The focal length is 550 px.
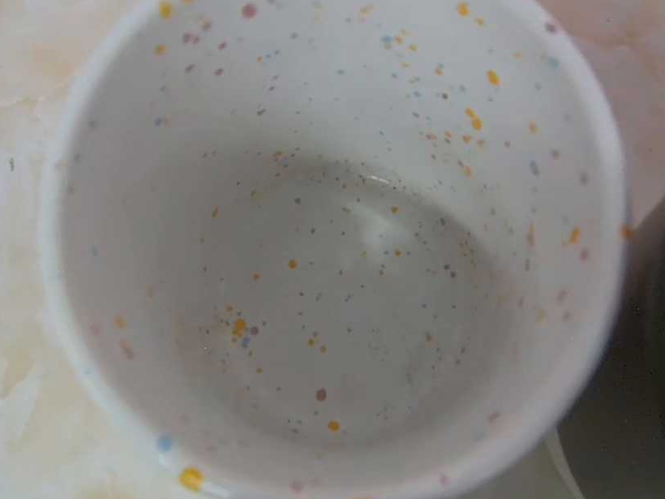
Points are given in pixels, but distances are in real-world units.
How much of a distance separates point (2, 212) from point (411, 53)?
0.163 metres

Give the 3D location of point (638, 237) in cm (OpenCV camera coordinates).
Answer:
(4.6, -0.2, 8.2)

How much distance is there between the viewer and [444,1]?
0.093 m

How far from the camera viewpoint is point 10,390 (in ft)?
0.590

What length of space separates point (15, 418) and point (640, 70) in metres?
0.233

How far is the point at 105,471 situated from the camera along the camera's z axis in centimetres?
17.0

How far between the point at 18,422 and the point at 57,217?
0.122m

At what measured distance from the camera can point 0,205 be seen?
19.8 cm

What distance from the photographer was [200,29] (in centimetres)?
9.8

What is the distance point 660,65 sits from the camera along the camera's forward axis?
0.184 meters

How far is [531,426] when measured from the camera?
0.236 ft

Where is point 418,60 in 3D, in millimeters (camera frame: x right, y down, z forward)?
(17, -36, 107)

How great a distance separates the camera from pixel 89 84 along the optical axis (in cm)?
8.8

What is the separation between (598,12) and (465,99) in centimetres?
12.1

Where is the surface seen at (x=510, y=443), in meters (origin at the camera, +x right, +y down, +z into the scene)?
(0.023, 0.023, 0.072)

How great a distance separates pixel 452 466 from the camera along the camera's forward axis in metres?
0.074
